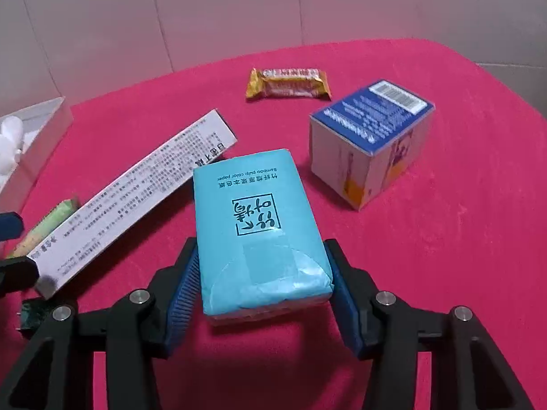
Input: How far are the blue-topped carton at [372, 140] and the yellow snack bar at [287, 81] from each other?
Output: 146 mm
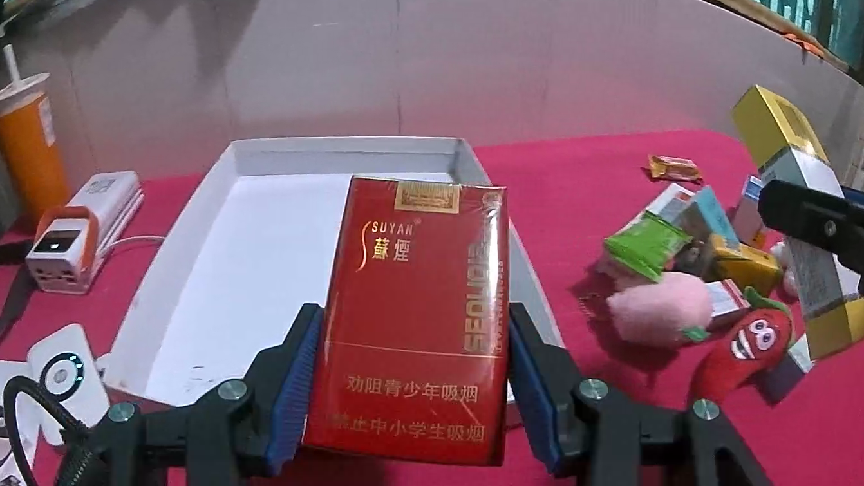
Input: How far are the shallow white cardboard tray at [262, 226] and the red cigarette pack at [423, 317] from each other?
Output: 273 mm
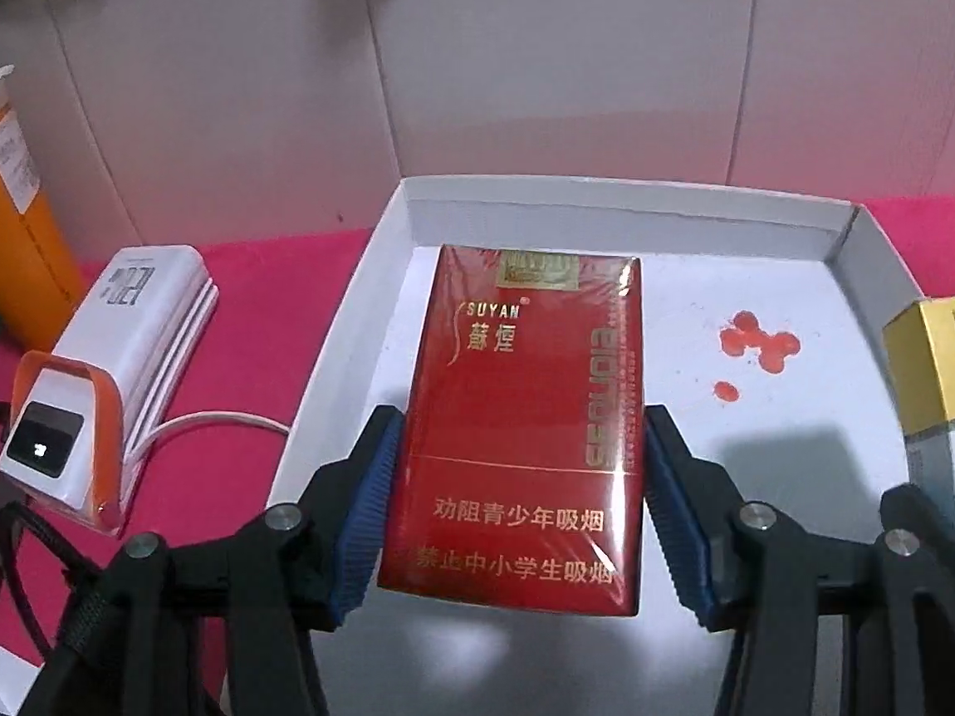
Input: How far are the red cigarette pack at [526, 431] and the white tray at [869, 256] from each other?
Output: 226 mm
